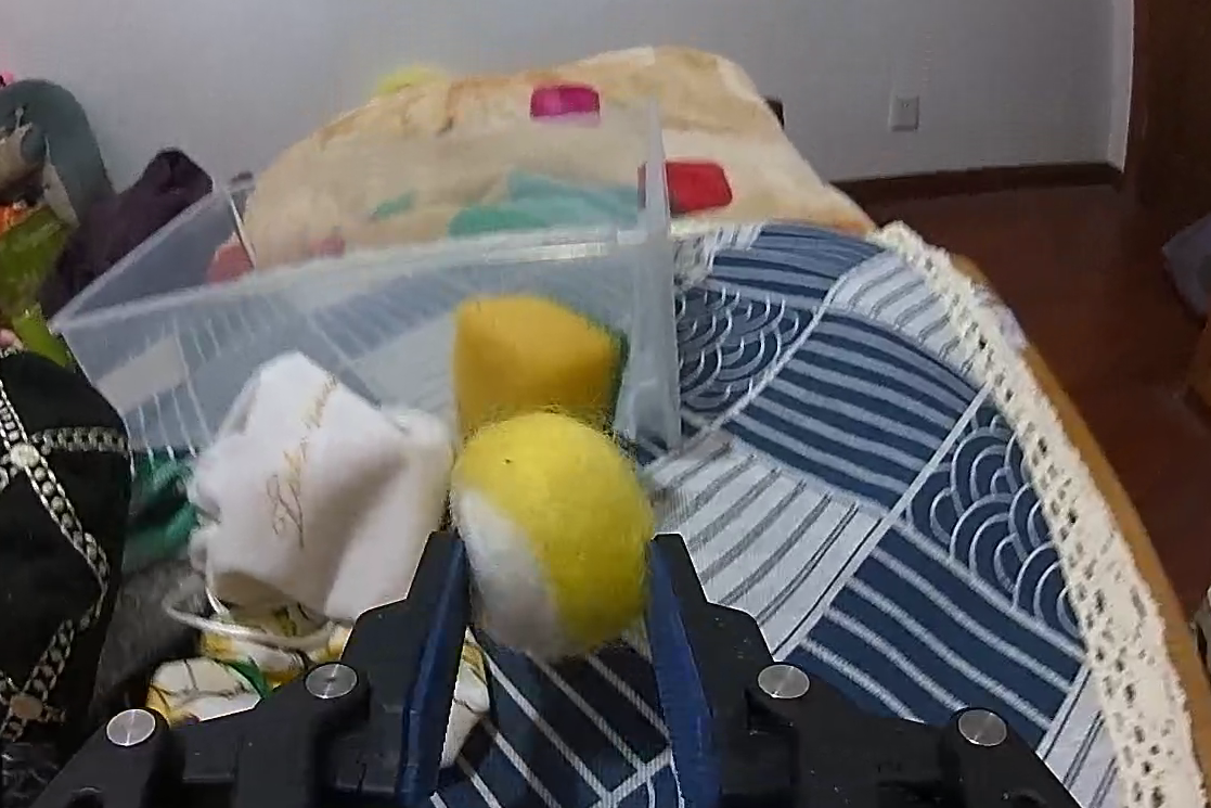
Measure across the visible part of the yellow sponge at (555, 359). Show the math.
Physical span ≈ 4.5 cm
Endpoints: (451, 370), (622, 353)
Span in the image = √((622 - 451)² + (370 - 353)²) = 172 px
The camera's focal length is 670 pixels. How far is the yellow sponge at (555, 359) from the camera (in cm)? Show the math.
Distance = focal length · physical span / span in the image = 670 · 4.5 / 172 = 17.5 cm
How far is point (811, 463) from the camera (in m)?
0.195
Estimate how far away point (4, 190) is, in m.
1.314
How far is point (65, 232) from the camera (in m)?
1.402
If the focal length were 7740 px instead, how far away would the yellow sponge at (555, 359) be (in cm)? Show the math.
Distance = focal length · physical span / span in the image = 7740 · 4.5 / 172 = 202.5 cm
